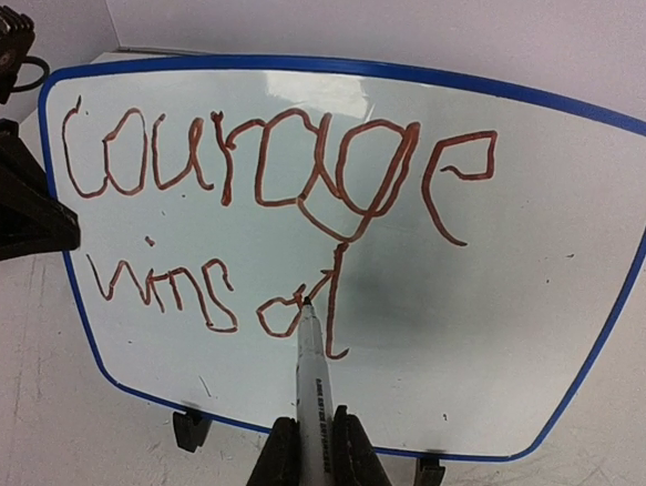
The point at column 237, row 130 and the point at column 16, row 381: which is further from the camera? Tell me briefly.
the point at column 16, row 381
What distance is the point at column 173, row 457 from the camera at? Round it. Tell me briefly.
That's 23 centimetres.
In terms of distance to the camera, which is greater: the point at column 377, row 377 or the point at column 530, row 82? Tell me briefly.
The point at column 530, row 82, by depth.
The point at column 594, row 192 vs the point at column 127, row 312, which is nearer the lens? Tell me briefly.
I'd say the point at column 594, row 192.
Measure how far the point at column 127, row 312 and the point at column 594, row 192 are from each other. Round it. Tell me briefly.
Approximately 24 centimetres.
